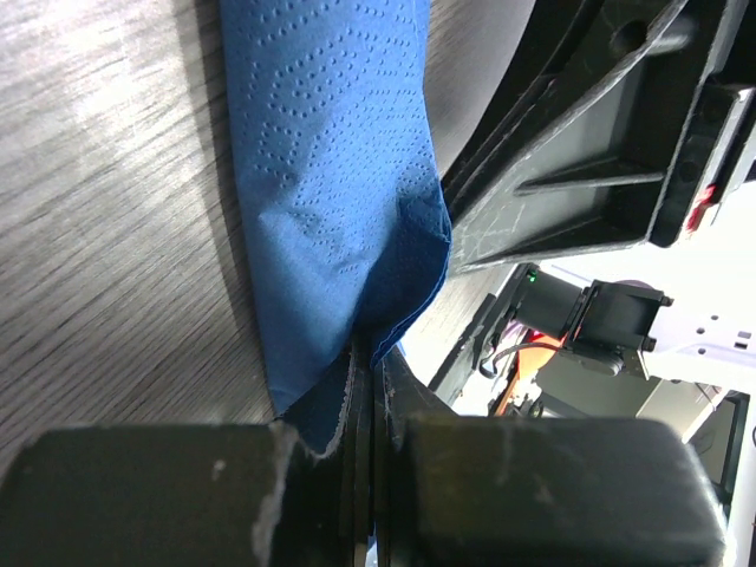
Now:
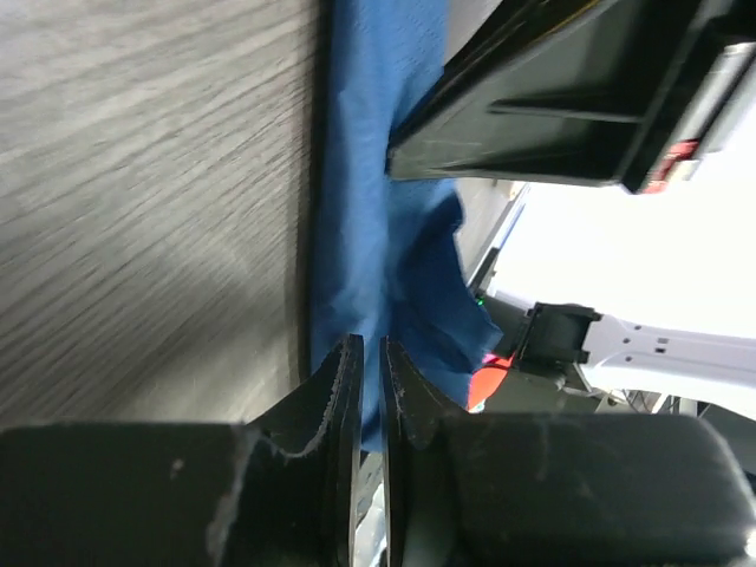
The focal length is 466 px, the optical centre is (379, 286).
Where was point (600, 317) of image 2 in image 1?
[671, 302]
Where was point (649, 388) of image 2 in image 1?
[722, 383]
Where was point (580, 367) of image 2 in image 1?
[643, 355]
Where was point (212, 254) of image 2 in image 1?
[186, 289]
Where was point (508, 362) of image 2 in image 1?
[559, 342]
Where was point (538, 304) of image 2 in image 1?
[596, 282]
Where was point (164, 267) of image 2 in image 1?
[122, 314]
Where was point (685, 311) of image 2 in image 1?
out of view
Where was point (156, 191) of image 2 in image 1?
[95, 236]
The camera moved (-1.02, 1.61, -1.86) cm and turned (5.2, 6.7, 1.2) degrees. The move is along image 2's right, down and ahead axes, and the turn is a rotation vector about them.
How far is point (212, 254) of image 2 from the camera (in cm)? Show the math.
Match in image 1: (186, 289)
Lens distortion: small
Without the rotation = (186, 289) rotated by (-5.2, -6.7, -1.2) degrees = (118, 338)
Disparity in x = 118 − 212 = -94 px
Pixels from centre = 118 − 379 = -261 px
Depth = (focal length × move right − pixels from centre × move ahead) ÷ disparity = (466 × (-1.02) − (-261) × (-1.86)) ÷ (-94) = (-475.32 − 485.46) ÷ (-94) = -960.78 ÷ (-94) = 10.2 cm
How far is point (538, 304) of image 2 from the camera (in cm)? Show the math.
Match in image 1: (596, 282)
Lens distortion: small
Without the rotation = (596, 282) rotated by (-5.2, -6.7, -1.2) degrees = (534, 320)
Disparity in y = 320 − 304 = 16 px
Pixels from centre = 320 − 286 = 34 px
Depth = (focal length × move down − pixels from centre × move ahead) ÷ disparity = (466 × 1.61 − 34 × (-1.86)) ÷ 16 = (750.26 − (-63.24)) ÷ 16 = 813.5 ÷ 16 = 50.8 cm
